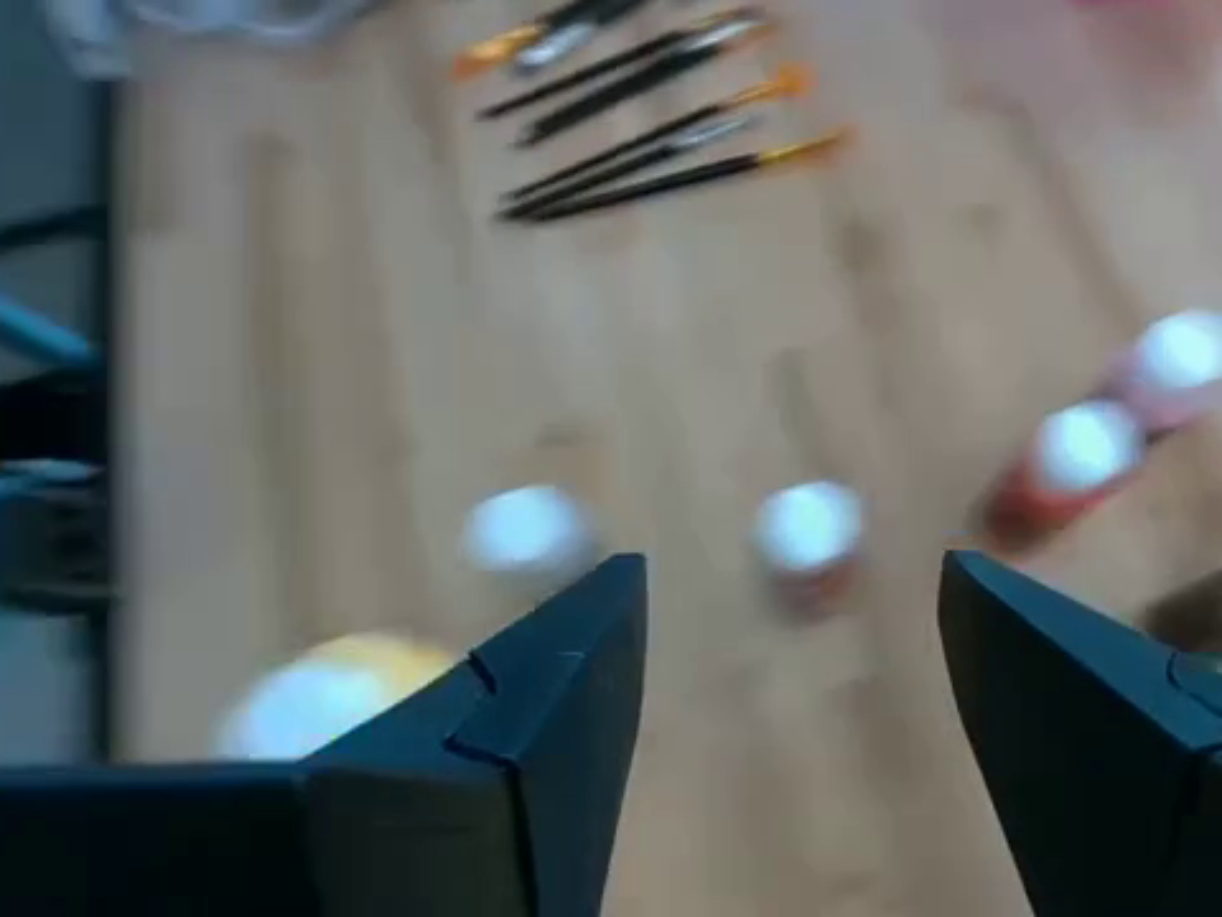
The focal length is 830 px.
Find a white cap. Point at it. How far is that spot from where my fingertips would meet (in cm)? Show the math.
Where the fingertips would meet: at (814, 591), depth ≈ 10.9 cm
White cap: at (808, 520), depth ≈ 26.8 cm
Forward = object depth - fingertip depth = 26.8 - 10.9 = 15.9 cm
Right of the fingertips ≈ 1.3 cm
Down from the fingertips ≈ 0.4 cm
Total distance = sqrt(forward^2 + right^2 + down^2) = sqrt(15.9^2 + 1.3^2 + 0.4^2) = 16.0 cm
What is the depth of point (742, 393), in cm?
39.4
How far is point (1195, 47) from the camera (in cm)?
44.9
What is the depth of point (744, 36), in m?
0.471
